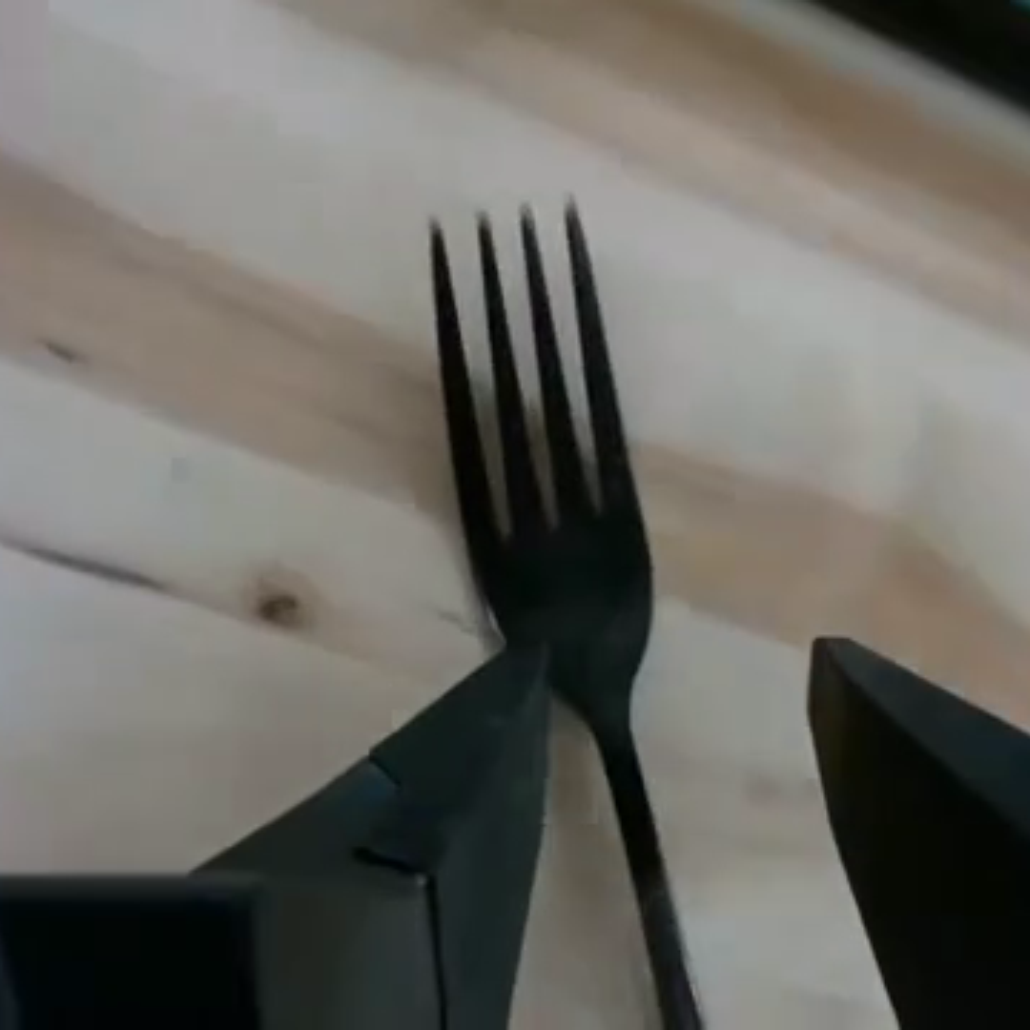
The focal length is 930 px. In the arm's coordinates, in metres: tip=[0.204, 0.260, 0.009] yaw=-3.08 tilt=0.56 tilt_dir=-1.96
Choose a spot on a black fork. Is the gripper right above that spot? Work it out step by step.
Black fork: pixel (539, 545)
Going straight down, the gripper lands at: (642, 681)
Gap right in the image ≈ -0.015 m
Gap up in the image ≈ 0.019 m
Image right, in the arm's axes = (cos(yaw), sin(yaw)) = (cos(-3.08), sin(-3.08)) = (-0.998, -0.062)
Image up, in the arm's axes = (-sin(yaw), cos(yaw)) = (0.062, -0.998)
Move = gap right * image right + gap up * image up = -0.015 * (-0.998, -0.062) + 0.019 * (0.062, -0.998) = (0.016, -0.018) m
New position = tip + move = (0.204, 0.260) + (0.016, -0.018) = (0.220, 0.242) m
Length of the move = sqrt(0.016^2 + (-0.018)^2) = 0.024 m
Lined up (within 0.02 m)? 0.024 >= 0.02, so no
